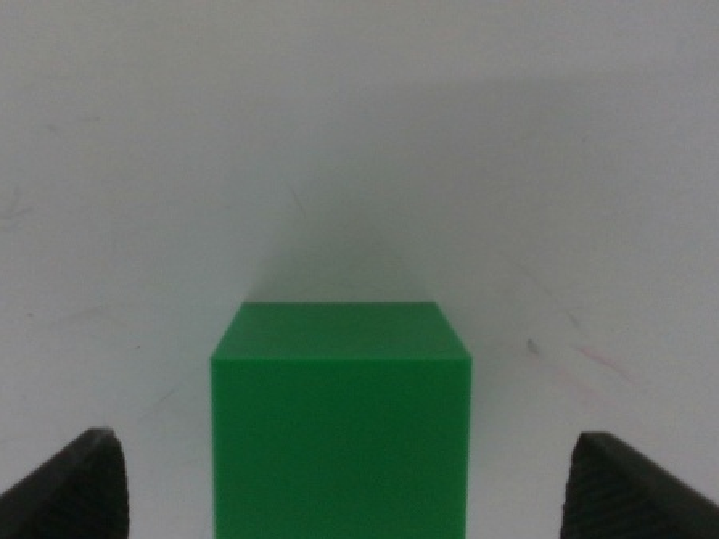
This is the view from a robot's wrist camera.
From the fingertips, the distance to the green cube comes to 2.4 cm.
